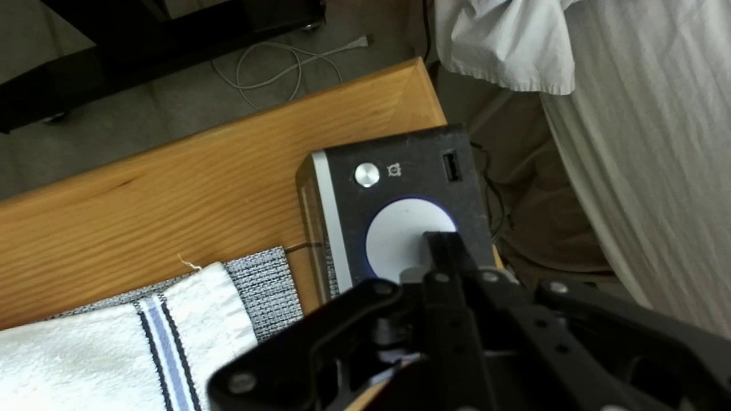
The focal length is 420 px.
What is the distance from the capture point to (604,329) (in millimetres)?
107

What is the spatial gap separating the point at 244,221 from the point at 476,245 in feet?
0.43

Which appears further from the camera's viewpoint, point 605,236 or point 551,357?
point 605,236

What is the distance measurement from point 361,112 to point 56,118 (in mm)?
897

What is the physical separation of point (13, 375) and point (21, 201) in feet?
0.30

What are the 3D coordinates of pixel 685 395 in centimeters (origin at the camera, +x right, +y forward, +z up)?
(7.0, 9.3, -4.1)

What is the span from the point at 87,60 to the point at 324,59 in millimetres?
439

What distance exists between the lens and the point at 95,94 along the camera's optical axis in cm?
76.0

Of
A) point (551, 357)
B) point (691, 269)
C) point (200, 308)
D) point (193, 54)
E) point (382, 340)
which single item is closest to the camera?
point (551, 357)

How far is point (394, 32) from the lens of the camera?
0.92 metres

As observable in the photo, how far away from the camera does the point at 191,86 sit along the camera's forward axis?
0.89 m

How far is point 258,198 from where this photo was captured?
0.24 metres

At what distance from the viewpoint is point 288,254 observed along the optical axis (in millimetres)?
241

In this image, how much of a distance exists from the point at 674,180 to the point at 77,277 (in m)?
0.50

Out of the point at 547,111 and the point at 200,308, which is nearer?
the point at 200,308

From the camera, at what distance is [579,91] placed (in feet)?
1.59

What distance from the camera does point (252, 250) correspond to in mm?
240

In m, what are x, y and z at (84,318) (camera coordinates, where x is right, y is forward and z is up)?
(-0.154, 0.227, -0.060)

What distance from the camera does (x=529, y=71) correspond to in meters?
0.45

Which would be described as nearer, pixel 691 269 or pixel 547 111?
pixel 691 269

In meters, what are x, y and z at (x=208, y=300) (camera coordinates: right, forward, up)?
(-0.089, 0.232, -0.051)

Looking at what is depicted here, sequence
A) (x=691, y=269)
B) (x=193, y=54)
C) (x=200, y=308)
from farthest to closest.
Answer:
(x=193, y=54) > (x=691, y=269) > (x=200, y=308)

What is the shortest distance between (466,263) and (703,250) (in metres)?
0.41
